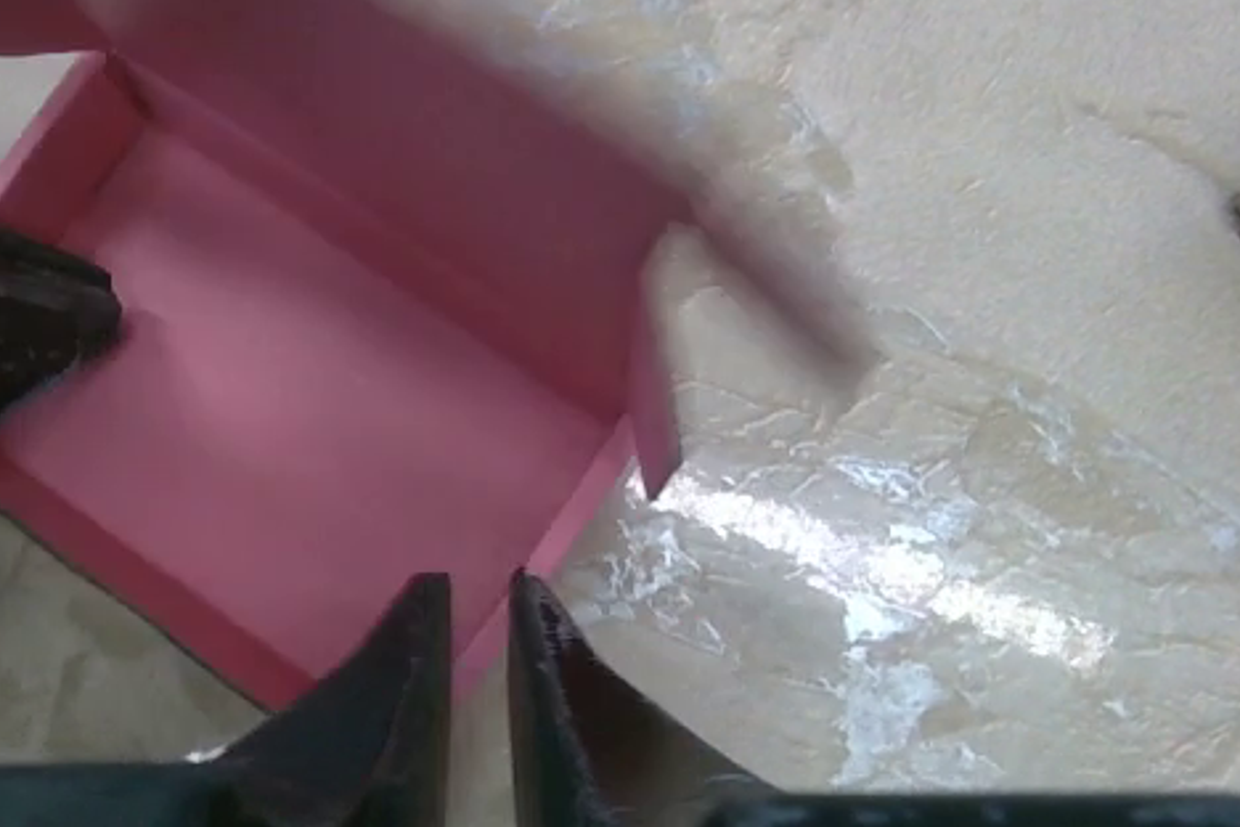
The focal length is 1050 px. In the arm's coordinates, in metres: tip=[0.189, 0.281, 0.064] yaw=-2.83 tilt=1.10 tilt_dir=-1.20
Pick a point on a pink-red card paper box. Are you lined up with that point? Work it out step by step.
Pink-red card paper box: at (388, 369)
Spot straight below the gripper: (506, 622)
Offset right in the image ≈ -0.024 m
Offset up in the image ≈ 0.051 m
Image right, in the arm's axes = (cos(yaw), sin(yaw)) = (cos(-2.83), sin(-2.83)) = (-0.952, -0.307)
Image up, in the arm's axes = (-sin(yaw), cos(yaw)) = (0.307, -0.952)
Move = offset right × image right + offset up × image up = -0.024 × (-0.952, -0.307) + 0.051 × (0.307, -0.952) = (0.039, -0.041) m
New position = tip + move = (0.189, 0.281) + (0.039, -0.041) = (0.228, 0.240) m
Distance to move = √(0.039² + (-0.041)²) = 0.057 m
Lined up (within 0.02 m)? 0.057 ≥ 0.02, so no
